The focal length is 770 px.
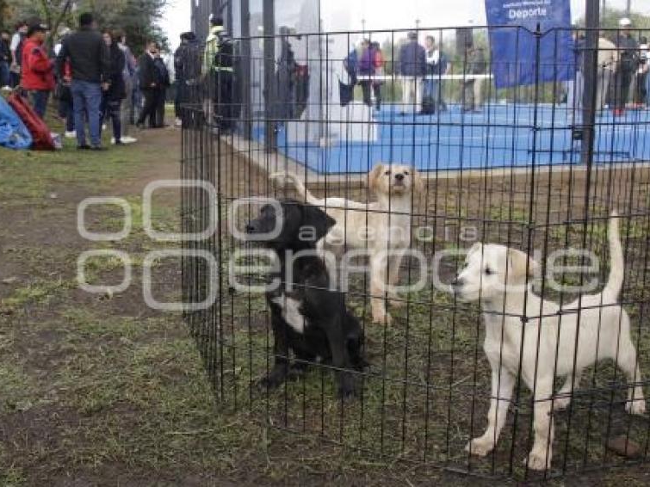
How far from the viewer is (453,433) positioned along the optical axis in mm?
3377

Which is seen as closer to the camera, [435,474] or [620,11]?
[435,474]

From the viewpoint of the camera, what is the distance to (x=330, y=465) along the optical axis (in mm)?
3104

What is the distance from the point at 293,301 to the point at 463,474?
47.3 inches

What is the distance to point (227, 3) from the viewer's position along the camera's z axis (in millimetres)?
13888

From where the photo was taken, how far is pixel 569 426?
3164mm

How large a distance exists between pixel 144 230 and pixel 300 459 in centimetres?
468

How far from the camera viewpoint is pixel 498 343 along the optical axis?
309 centimetres

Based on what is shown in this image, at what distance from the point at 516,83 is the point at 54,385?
5.61m

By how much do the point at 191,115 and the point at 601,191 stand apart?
5.70m

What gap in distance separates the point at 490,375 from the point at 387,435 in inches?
36.1

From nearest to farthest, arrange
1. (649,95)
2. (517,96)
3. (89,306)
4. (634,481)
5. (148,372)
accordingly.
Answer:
(634,481)
(148,372)
(89,306)
(649,95)
(517,96)

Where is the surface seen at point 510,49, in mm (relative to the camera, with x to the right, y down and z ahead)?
(2358, -2462, 9819)

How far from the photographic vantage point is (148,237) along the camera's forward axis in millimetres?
7150

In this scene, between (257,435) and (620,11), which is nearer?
(257,435)

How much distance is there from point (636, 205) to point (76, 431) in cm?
634

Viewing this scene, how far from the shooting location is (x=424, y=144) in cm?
957

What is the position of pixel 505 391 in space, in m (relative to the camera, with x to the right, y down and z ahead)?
(0.75, 0.61, 3.21)

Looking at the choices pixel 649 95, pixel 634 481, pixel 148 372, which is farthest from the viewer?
pixel 649 95

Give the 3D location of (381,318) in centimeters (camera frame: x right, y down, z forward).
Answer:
(37, 49, 503)

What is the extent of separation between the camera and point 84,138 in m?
13.4

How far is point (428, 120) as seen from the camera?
9.68 m
